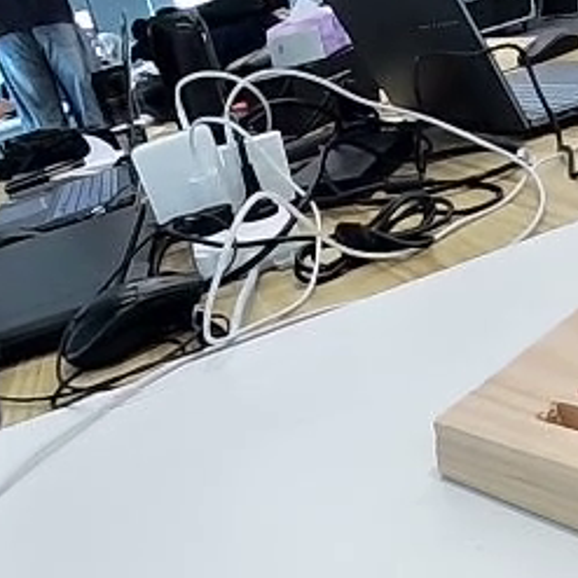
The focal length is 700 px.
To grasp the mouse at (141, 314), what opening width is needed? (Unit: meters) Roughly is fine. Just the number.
0.05
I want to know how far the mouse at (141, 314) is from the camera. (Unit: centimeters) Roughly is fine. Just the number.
49
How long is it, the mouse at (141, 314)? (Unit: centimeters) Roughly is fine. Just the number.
11
